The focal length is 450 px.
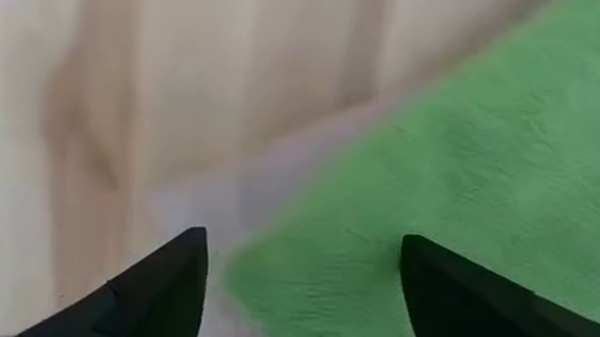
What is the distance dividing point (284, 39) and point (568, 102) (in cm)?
9.1

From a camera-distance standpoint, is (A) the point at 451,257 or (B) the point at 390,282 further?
(B) the point at 390,282

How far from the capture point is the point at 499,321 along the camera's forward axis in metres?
0.071

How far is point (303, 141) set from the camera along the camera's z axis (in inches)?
6.22

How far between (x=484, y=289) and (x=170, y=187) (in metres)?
0.114

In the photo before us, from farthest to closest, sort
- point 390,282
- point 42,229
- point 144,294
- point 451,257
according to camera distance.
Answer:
point 42,229 > point 390,282 > point 451,257 > point 144,294

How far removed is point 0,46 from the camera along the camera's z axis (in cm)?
15.1

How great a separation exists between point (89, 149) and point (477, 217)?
133 mm

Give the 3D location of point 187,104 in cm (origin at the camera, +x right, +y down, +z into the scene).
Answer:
(-4.0, -2.3, 15.6)

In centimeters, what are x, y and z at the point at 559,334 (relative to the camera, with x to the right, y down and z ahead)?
(3.6, 2.3, 6.5)

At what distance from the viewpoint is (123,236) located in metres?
0.162

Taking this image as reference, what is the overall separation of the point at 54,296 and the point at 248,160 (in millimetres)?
92

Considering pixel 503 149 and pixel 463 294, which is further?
pixel 503 149

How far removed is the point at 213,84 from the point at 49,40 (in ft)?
0.199

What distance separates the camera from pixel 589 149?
143 millimetres

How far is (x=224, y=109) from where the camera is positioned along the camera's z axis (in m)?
0.156

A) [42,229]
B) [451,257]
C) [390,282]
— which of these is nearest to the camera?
[451,257]

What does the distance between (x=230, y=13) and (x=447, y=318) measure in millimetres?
116

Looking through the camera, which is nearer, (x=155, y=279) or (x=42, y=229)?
(x=155, y=279)

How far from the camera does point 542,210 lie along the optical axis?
14.0cm

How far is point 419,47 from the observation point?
0.154 m

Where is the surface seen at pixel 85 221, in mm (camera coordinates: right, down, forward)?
(-80, 20, 161)

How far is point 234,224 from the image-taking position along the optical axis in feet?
0.531
